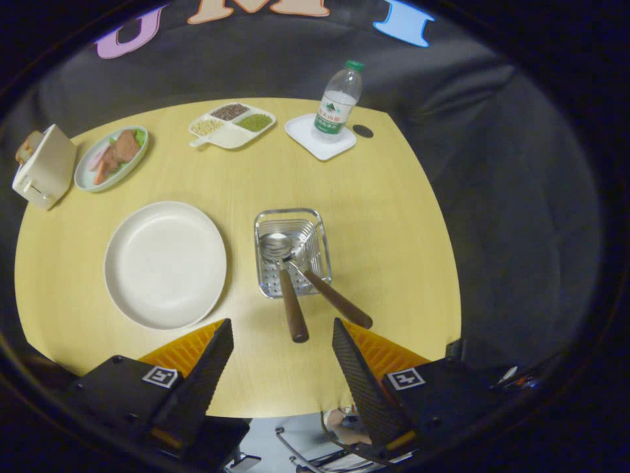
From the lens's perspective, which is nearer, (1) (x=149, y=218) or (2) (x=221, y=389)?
(2) (x=221, y=389)

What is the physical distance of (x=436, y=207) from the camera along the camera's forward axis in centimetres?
45.1

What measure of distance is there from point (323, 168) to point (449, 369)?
1.337 ft

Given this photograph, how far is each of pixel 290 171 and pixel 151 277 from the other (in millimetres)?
314

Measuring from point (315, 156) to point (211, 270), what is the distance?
0.31 metres

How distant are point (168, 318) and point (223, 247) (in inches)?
5.56

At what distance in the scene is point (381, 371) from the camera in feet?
0.25

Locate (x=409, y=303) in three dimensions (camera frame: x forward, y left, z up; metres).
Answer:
(0.338, -0.169, -0.131)

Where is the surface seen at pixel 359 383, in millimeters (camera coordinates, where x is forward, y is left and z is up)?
(76, -23, -77)

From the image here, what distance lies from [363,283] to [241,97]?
653 mm

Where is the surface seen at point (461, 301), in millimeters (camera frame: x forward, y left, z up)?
(400, -353, -167)

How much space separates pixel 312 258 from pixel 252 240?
0.308 ft

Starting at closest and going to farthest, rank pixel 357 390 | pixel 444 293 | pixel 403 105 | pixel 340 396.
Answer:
pixel 357 390 → pixel 340 396 → pixel 444 293 → pixel 403 105

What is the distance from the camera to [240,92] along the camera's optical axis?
0.47 m

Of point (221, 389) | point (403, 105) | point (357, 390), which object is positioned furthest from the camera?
point (403, 105)

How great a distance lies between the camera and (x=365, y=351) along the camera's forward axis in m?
0.10

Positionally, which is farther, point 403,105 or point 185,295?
point 403,105

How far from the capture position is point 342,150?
1.389ft

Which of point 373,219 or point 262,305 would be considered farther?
point 373,219

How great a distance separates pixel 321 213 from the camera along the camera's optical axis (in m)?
0.36

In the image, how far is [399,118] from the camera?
601 mm

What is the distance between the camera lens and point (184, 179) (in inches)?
12.57

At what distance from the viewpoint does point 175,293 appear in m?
0.24
